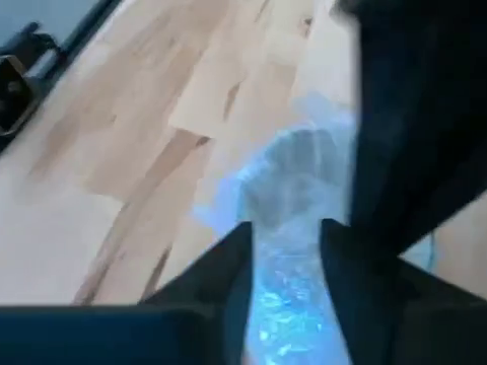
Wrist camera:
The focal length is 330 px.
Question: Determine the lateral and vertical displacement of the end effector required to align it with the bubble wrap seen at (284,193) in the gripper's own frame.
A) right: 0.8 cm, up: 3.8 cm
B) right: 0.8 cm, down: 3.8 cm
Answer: B

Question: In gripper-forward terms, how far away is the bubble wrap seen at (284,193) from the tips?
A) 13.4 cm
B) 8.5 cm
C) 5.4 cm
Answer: A

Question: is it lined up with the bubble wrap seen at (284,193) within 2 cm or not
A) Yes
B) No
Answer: B

